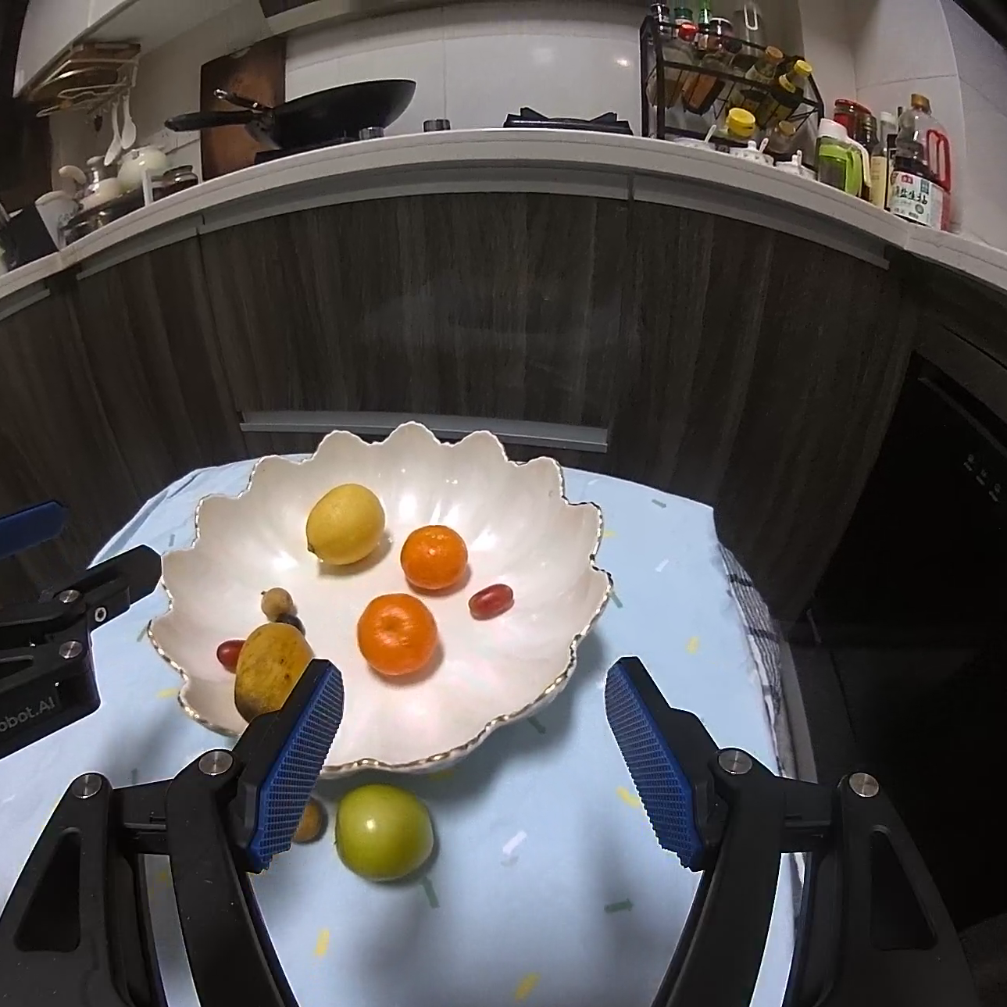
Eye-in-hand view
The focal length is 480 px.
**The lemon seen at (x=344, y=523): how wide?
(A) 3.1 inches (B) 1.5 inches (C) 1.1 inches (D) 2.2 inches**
(D)

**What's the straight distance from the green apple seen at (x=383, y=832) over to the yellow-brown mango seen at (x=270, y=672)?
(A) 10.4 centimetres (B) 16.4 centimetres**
(A)

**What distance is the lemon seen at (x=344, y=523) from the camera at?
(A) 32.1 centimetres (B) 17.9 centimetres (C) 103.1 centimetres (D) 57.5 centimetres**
(A)

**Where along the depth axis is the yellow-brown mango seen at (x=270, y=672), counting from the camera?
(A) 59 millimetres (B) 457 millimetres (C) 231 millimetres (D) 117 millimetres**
(C)

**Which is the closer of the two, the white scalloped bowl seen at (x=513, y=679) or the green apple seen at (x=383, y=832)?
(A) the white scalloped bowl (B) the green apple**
(B)

